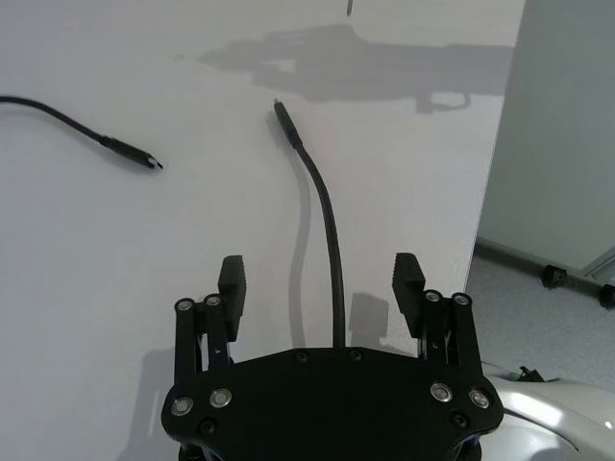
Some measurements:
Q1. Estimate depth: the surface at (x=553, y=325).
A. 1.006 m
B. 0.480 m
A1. A. 1.006 m

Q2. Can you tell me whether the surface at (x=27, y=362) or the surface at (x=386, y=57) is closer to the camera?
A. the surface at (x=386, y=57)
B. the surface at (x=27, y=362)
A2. B. the surface at (x=27, y=362)

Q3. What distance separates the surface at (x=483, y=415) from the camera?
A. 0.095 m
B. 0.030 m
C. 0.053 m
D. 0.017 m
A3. A. 0.095 m

